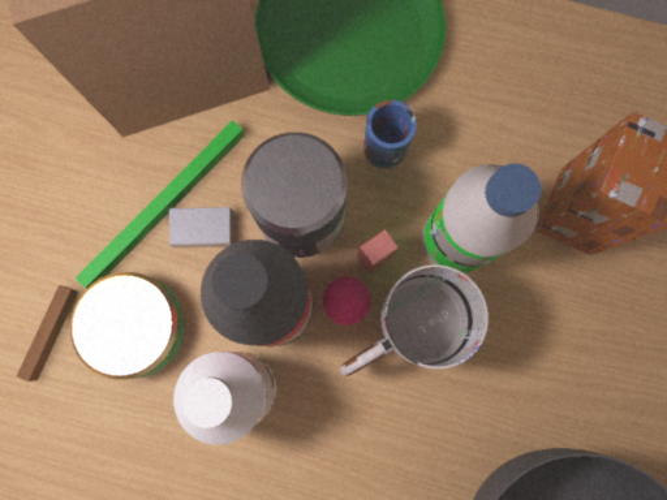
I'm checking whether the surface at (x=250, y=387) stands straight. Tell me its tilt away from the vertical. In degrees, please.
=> 36
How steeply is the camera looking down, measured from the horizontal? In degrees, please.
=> 80
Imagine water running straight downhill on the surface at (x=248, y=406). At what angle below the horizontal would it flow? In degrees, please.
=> 54
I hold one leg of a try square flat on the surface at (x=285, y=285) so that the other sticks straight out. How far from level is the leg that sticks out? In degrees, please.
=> 29
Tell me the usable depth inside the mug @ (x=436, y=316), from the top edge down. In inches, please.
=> 3.0
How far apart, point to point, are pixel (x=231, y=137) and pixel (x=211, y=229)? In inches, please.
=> 3.3
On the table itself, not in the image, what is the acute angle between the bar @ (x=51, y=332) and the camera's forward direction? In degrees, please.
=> 20
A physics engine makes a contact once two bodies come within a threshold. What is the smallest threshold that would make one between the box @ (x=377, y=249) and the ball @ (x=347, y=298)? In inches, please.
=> 0.5
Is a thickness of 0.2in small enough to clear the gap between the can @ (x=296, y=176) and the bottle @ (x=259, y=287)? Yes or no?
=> Yes.
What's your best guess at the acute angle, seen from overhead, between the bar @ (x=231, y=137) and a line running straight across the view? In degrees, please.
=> 48
